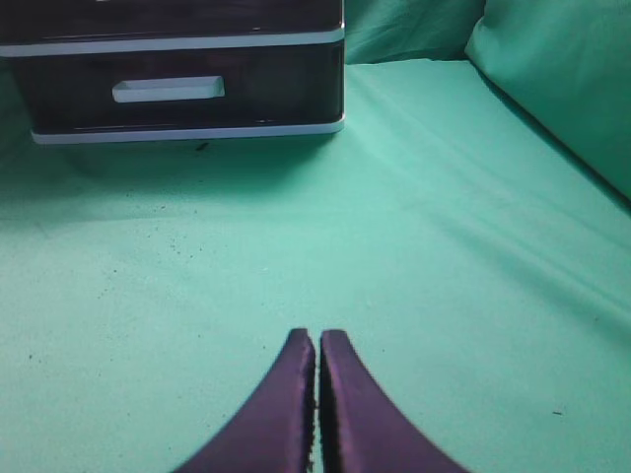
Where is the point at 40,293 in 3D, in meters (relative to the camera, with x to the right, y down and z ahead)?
(-0.191, 0.051, 0.337)

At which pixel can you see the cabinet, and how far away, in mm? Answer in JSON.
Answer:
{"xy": [188, 133], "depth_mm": 495}

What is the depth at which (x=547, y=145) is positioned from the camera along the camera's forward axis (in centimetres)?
46.0

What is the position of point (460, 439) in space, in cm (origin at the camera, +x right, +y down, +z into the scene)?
(7.0, 10.9, 23.9)

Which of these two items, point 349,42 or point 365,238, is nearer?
point 365,238

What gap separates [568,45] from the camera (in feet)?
1.480

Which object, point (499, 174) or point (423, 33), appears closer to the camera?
point (499, 174)

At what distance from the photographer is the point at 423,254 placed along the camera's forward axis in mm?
345

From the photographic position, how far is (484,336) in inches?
11.29

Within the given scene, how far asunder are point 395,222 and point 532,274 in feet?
0.339

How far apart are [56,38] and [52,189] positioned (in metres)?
0.141

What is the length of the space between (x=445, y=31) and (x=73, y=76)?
0.459 metres

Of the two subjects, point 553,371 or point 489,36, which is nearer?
point 553,371

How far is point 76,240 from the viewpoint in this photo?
0.380m

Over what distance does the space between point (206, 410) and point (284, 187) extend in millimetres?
211

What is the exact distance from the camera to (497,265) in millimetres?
333

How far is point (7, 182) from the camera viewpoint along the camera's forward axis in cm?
45.5

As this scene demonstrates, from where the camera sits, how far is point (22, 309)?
32.5cm
